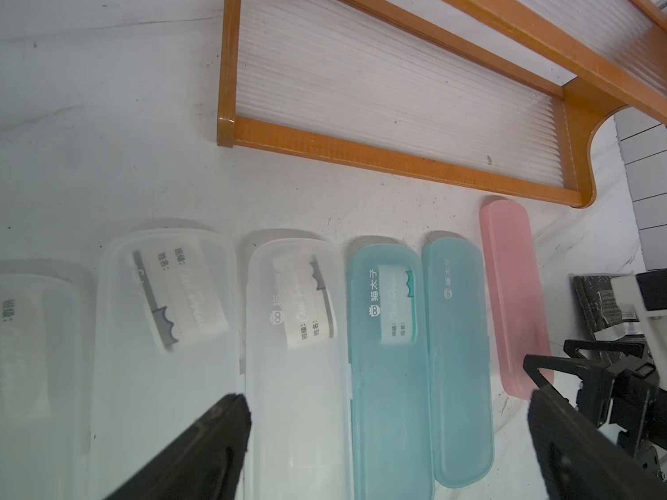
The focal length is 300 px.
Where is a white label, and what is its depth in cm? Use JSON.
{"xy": [185, 313], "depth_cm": 20.7}
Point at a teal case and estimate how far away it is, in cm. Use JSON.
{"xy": [387, 330], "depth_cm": 28.0}
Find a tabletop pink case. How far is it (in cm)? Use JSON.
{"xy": [506, 228], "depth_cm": 37.3}
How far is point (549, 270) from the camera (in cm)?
42.5
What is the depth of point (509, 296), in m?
0.356
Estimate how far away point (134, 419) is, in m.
0.185
